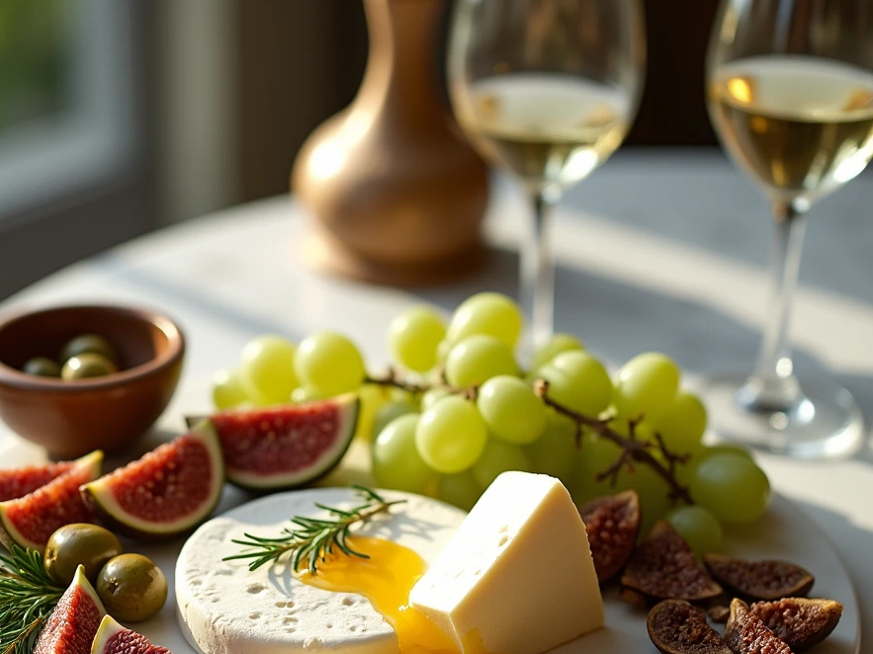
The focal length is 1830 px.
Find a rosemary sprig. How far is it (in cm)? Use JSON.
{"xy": [314, 534], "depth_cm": 60.7}
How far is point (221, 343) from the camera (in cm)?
82.2
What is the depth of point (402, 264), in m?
0.881
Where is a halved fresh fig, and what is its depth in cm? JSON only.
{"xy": [285, 442], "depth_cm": 67.1}
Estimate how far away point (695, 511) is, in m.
0.639
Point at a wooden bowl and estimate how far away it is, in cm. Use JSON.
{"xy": [80, 398], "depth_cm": 66.0}
